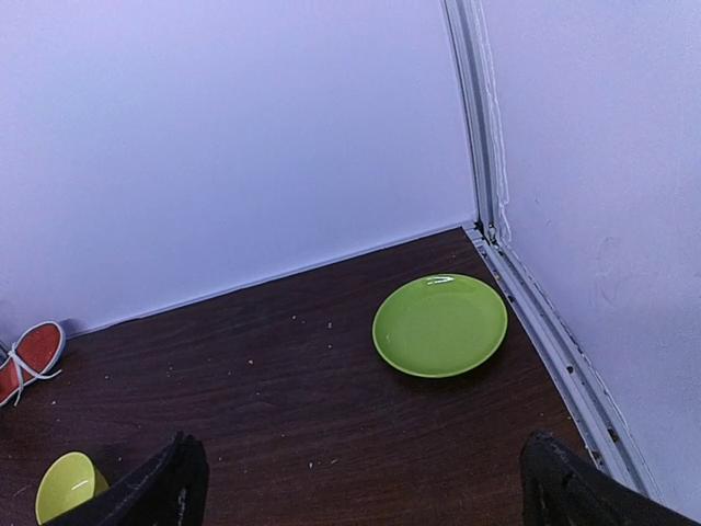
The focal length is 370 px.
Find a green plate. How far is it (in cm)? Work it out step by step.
Position in the image: (440, 324)
Edges: (372, 326), (507, 326)
Size in pixels = 507 − 372 = 135 px
Actual size ≈ 14.9 cm
Depth = focal length × actual size / size in pixels = 370 × 14.9 / 135 = 40.8 cm
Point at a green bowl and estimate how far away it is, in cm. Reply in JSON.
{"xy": [67, 487], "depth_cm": 30.3}
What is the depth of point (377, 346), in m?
0.389
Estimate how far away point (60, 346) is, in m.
0.550
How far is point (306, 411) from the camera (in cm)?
36.8
